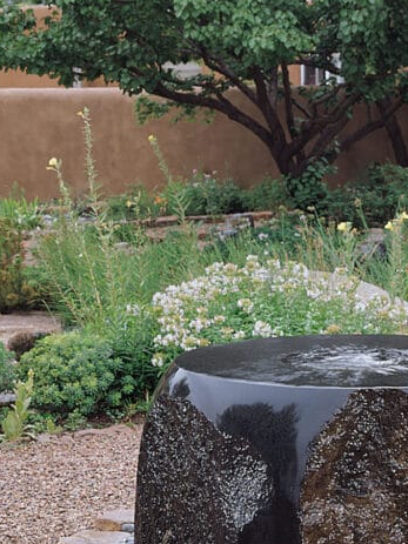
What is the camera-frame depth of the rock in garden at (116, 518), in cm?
389.5
